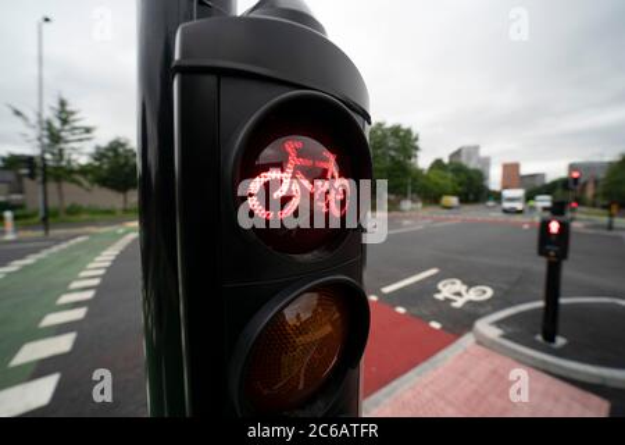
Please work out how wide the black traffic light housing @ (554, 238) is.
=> 0.253 m
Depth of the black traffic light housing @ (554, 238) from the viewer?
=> 2.834 m
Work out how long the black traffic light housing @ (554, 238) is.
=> 0.373 m
